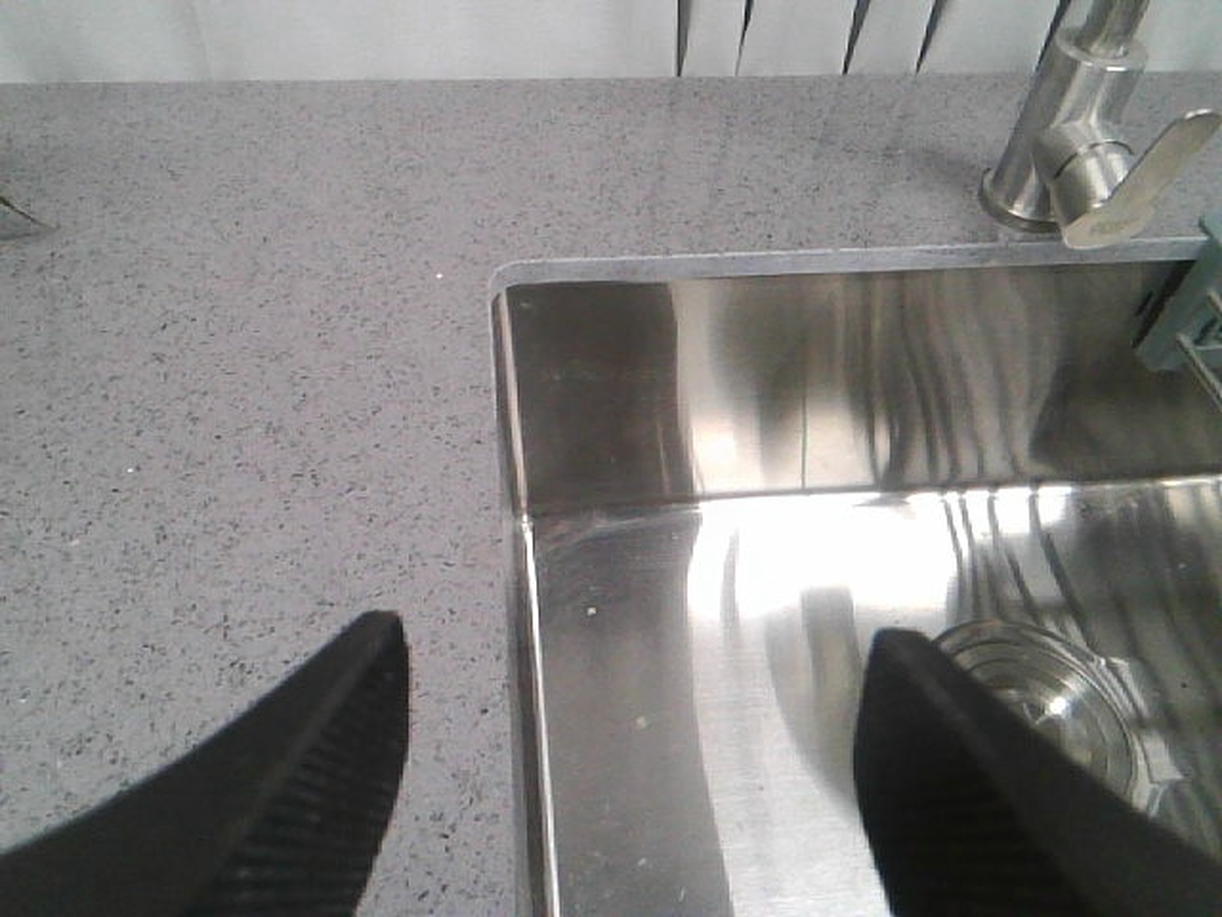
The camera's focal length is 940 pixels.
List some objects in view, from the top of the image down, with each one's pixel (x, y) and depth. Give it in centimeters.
metal faucet: [1068, 165]; 44.1 cm
stainless steel sink: [720, 490]; 62.0 cm

